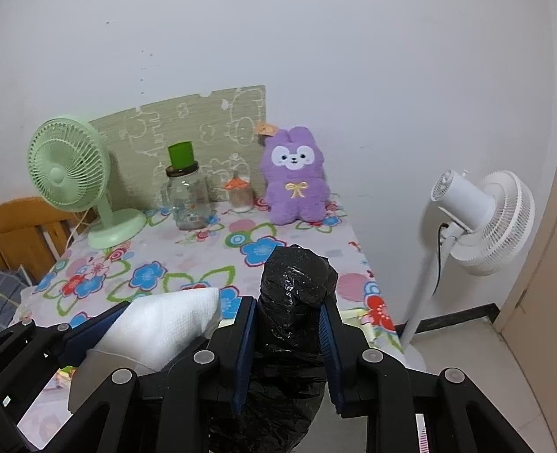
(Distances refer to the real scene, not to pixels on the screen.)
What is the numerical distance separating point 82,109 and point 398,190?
0.90 m

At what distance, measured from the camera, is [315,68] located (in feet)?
1.78

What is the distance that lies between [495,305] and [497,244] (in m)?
0.88

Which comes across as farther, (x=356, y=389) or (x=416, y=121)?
(x=416, y=121)

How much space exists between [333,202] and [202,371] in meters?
0.60

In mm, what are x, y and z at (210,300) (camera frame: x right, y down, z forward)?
(-32, 35, 123)

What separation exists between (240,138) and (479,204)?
1.935ft

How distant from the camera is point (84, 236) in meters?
0.60

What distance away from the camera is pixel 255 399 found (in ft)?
0.30

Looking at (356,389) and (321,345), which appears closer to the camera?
(356,389)

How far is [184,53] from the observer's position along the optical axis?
509mm

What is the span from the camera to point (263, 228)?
55.9 centimetres

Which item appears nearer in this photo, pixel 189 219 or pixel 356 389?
pixel 356 389

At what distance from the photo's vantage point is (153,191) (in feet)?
2.23

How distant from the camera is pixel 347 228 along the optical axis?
1.754 feet

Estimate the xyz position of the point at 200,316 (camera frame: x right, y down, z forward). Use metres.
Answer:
(-0.036, 0.040, 0.115)

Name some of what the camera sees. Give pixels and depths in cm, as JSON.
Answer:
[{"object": "table", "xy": [183, 260], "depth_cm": 48.3}, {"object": "black bag", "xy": [289, 331], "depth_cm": 10.3}, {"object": "purple plush toy", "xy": [296, 176], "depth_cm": 54.5}]

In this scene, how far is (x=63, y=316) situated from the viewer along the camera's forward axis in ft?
1.17
